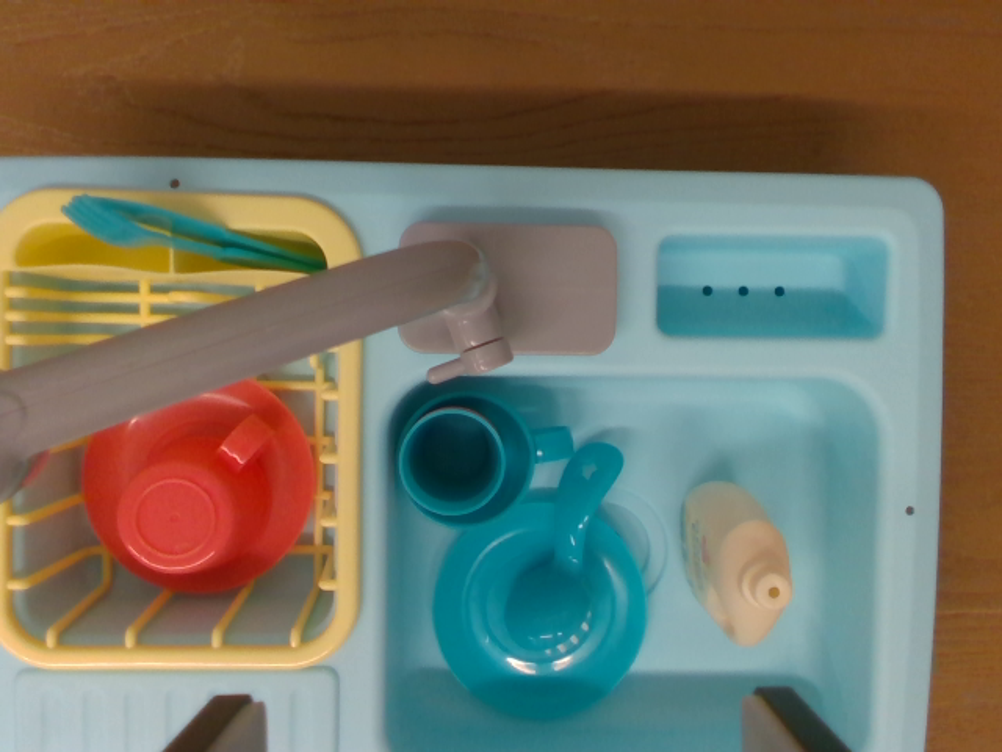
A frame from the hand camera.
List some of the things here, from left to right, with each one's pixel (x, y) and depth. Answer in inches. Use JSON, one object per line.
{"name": "gray toy faucet", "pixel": [46, 403], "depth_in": 8.4}
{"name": "yellow dish rack", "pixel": [66, 603], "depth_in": 15.6}
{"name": "teal fork", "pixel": [121, 224], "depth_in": 13.2}
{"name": "red cup", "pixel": [210, 491], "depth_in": 15.0}
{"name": "teal cup", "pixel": [464, 459], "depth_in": 16.4}
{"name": "teal bowl", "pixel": [473, 589], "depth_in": 17.1}
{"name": "teal spoon", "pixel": [548, 603], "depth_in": 16.4}
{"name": "white toy bottle", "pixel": [736, 561], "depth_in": 14.2}
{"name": "blue toy sink", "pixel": [777, 337], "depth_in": 15.2}

